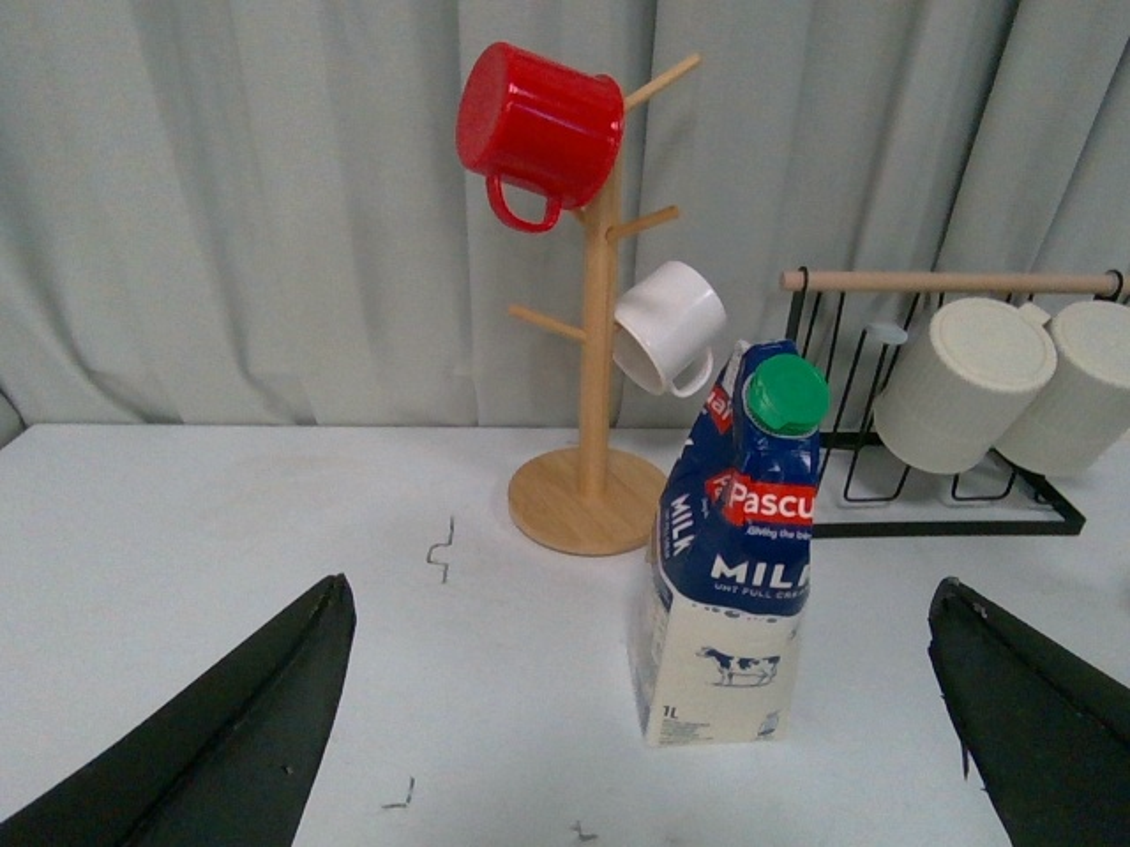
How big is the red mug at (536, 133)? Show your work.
Physical size ≈ 8.6 cm
Edges: (506, 225), (559, 64)
Size in the image = √((559 - 506)² + (225 - 64)²) = 169 px
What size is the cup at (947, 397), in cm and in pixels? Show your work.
Physical size ≈ 12.7 cm
Edges: (896, 456), (1031, 304)
Size in the image = √((1031 - 896)² + (456 - 304)²) = 203 px
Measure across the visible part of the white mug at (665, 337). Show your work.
Physical size ≈ 8.2 cm
Edges: (628, 375), (712, 292)
Size in the image = √((712 - 628)² + (375 - 292)²) = 118 px
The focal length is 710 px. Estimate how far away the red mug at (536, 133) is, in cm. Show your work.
Depth = focal length · physical size / size in the image = 710 · 8.6 / 169 = 36.1 cm
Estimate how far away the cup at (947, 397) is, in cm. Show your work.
Depth = focal length · physical size / size in the image = 710 · 12.7 / 203 = 44.4 cm
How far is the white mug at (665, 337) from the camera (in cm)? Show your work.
Depth = focal length · physical size / size in the image = 710 · 8.2 / 118 = 49.3 cm
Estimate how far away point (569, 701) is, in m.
0.39
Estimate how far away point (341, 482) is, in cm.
56.0
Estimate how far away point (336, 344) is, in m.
0.57
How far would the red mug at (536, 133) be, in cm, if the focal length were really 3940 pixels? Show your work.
Depth = focal length · physical size / size in the image = 3940 · 8.6 / 169 = 200.5 cm
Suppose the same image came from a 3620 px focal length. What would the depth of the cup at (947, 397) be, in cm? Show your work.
Depth = focal length · physical size / size in the image = 3620 · 12.7 / 203 = 226.5 cm
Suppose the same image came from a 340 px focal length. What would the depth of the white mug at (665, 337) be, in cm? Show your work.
Depth = focal length · physical size / size in the image = 340 · 8.2 / 118 = 23.6 cm
